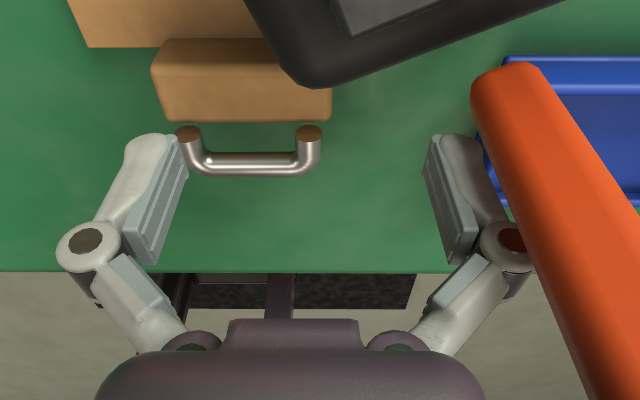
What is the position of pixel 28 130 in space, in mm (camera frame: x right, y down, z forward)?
(-155, -37, 218)

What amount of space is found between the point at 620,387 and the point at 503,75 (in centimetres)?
7.2

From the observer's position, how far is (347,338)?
2.54 inches

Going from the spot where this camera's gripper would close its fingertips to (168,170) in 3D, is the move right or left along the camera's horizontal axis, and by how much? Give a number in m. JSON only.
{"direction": "left", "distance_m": 0.035}

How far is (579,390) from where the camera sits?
314.1 centimetres

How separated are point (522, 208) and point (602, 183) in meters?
0.014

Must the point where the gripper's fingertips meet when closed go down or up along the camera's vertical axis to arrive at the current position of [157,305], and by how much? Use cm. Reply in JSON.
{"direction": "down", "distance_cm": 3.4}

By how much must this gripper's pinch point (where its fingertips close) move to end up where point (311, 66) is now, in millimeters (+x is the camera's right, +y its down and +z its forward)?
(2, -25, 0)

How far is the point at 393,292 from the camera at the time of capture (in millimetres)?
1998

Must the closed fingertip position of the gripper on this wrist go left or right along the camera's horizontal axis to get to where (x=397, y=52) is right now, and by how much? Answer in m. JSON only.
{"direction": "right", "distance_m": 0.027}

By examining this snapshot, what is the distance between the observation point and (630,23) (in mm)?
175

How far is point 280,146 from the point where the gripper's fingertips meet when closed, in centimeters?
10.9

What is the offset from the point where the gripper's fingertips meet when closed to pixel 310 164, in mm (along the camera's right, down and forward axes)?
(0, -2, 61)

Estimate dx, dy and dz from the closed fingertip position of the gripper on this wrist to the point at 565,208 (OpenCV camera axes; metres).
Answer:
(0.048, 0.015, -0.047)

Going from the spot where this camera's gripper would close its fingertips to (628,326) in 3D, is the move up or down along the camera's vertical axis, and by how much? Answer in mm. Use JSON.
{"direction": "down", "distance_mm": 32}

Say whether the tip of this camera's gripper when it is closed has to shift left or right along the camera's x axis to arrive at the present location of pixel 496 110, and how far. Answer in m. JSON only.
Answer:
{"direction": "right", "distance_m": 0.045}

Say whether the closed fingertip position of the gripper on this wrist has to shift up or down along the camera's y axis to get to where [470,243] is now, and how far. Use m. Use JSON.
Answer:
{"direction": "down", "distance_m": 0.024}

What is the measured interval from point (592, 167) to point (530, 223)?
1.5 centimetres

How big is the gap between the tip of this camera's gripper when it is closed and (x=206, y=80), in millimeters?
66

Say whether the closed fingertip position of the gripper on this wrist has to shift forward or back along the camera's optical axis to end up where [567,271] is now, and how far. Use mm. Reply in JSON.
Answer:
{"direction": "back", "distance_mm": 52}
